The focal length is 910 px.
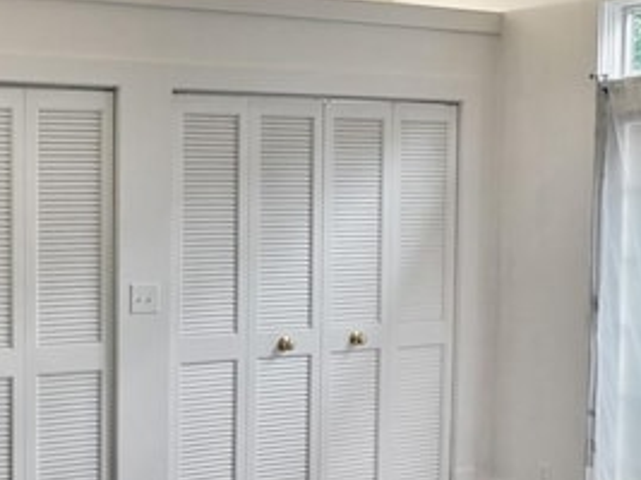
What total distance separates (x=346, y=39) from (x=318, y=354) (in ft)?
4.54

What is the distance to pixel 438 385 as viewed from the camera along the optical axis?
4438mm

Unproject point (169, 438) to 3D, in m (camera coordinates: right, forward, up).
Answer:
(-0.62, 3.68, -0.81)

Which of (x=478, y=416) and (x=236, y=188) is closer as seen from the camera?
(x=236, y=188)

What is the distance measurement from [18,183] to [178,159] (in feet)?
2.20

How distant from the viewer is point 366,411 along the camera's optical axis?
13.9 ft

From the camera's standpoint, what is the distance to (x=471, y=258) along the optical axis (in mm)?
4445

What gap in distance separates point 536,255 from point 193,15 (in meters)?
1.88

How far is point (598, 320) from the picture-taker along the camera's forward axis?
4.05 metres

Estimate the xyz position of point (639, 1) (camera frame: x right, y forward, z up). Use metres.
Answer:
(1.26, 3.94, 0.97)

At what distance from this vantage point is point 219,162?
3768 millimetres

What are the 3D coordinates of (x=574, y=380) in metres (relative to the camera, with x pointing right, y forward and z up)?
(1.06, 4.16, -0.60)

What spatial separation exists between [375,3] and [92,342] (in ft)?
6.25

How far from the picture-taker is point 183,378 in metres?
3.74

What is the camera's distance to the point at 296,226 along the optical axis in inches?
157

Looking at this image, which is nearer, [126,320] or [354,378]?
[126,320]

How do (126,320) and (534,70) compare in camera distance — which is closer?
(126,320)

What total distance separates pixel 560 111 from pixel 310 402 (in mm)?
1667

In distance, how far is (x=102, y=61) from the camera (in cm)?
343

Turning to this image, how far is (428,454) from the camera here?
4.43 metres

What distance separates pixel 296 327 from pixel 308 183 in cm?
63
